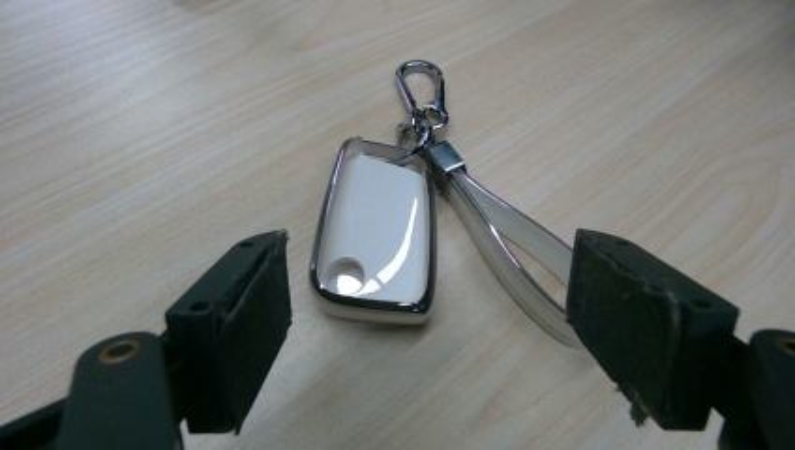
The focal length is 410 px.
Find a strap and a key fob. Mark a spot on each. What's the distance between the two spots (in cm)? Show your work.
Strap: pixel (503, 250), depth ≈ 13.7 cm
Key fob: pixel (375, 229), depth ≈ 14.0 cm
Gap across the image ≈ 4.4 cm
Depth gap = 14.0 - 13.7 = 0.3 cm
Straight-line distance = √(gap across the image² + depth gap²) = √(4.4² + 0.3²) = 4.4 cm
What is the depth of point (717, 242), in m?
0.158
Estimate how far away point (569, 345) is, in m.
0.135
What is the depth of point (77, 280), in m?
0.137
